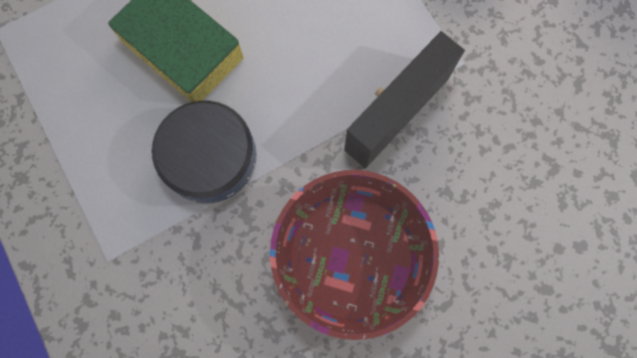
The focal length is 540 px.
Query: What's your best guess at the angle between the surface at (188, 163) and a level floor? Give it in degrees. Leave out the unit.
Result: 0
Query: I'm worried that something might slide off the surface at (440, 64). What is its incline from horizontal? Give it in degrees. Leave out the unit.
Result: 0
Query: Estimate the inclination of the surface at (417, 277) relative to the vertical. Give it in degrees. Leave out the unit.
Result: 14
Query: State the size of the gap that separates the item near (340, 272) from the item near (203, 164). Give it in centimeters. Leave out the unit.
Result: 4.8
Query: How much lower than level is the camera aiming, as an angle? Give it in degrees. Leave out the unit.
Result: 78
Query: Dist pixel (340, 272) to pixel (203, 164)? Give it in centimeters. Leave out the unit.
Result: 14.6
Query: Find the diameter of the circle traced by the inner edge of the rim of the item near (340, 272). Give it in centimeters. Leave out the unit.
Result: 12.0
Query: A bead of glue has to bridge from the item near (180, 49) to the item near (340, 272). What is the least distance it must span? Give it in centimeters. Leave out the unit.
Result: 13.1
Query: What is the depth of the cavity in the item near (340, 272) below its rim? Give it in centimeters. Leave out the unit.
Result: 4.8
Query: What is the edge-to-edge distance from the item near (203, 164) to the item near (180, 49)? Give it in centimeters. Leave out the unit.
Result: 0.8
